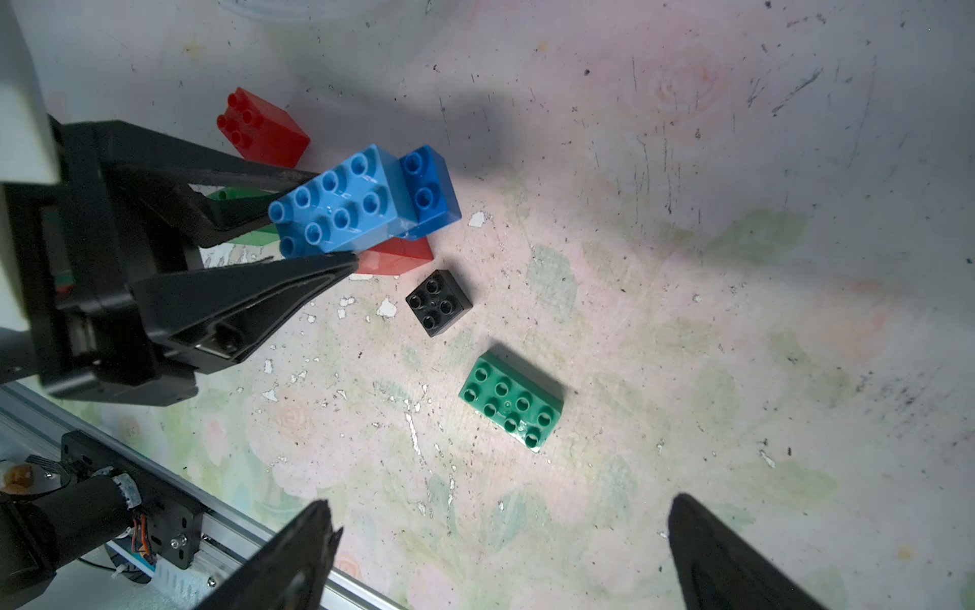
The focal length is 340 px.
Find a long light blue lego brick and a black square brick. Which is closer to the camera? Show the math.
Long light blue lego brick: pixel (338, 208), depth ≈ 14.8 cm
Black square brick: pixel (436, 301), depth ≈ 23.4 cm
Comparison: 14.8 < 23.4
Closer: long light blue lego brick
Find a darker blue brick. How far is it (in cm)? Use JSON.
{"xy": [429, 192], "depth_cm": 16.0}
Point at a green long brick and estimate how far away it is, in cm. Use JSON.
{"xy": [510, 409], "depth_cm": 22.7}
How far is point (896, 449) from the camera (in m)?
0.19
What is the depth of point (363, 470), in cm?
28.7
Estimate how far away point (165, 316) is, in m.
0.12
